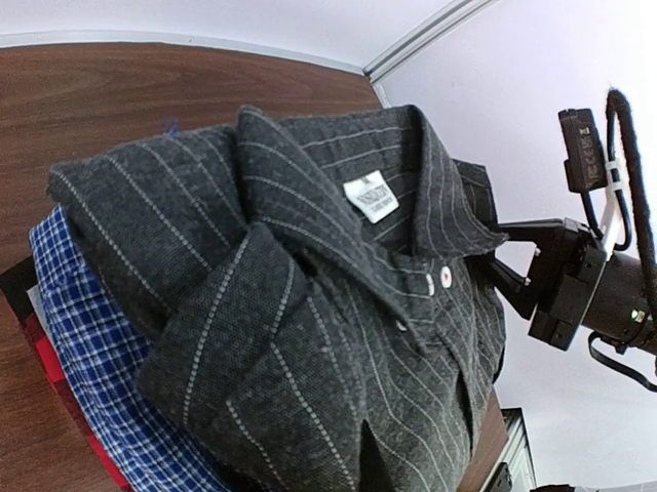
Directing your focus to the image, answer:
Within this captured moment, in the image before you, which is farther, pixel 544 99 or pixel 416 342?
pixel 544 99

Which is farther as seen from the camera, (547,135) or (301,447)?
(547,135)

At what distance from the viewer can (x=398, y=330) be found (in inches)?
5.37

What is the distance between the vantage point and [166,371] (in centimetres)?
6.6

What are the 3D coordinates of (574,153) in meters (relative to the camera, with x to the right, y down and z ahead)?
(0.144, -0.063, 0.169)

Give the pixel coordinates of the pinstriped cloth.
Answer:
(308,308)

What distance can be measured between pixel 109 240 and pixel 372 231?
0.105 meters

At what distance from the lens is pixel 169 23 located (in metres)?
0.295

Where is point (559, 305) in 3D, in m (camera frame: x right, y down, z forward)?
(0.128, 0.028, 0.169)

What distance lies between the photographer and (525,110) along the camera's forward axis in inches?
17.58

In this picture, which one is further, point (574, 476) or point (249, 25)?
point (574, 476)

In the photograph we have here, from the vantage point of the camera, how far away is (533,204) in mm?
477

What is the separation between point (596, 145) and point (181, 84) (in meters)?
0.358

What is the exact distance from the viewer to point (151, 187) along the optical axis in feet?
0.261

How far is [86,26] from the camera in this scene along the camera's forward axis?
0.231m

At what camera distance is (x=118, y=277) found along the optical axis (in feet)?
0.234

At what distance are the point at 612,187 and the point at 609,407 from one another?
20.65 inches

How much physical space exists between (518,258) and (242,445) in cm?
54.3
